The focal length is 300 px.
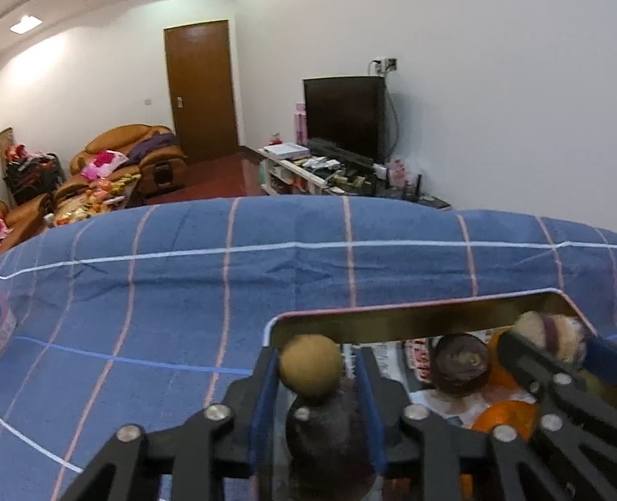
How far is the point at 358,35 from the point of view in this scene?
1413mm

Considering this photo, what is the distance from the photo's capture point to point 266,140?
3.321 m

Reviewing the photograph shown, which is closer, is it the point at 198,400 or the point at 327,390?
the point at 327,390

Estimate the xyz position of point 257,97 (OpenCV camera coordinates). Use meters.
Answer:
(-0.606, -1.839, 3.224)

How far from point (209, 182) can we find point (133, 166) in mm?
901

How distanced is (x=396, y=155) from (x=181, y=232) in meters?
1.458

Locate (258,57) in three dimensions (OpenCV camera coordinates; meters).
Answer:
(-0.572, -2.211, 2.859)

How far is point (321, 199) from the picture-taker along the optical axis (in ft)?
0.779

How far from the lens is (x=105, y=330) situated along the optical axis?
203mm

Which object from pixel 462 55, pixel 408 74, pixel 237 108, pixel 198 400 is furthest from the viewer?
pixel 237 108

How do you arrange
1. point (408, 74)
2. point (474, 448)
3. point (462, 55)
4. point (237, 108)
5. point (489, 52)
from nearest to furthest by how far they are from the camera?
point (474, 448)
point (489, 52)
point (462, 55)
point (408, 74)
point (237, 108)

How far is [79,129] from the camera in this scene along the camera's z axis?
9.466ft

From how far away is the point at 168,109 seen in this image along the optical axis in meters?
3.457

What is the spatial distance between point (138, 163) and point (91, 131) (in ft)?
4.098

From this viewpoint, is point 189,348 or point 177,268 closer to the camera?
point 189,348

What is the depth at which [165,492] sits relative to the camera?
0.103m

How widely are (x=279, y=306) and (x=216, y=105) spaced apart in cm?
435.4

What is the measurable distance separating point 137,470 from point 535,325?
0.148 m

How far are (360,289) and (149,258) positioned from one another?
0.171 meters

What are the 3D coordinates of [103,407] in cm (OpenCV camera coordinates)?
(-14.0, 10.1, 14.5)

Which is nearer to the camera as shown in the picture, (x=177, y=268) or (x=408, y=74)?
(x=177, y=268)

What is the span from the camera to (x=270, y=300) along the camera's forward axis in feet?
0.667

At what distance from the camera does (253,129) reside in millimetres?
3654
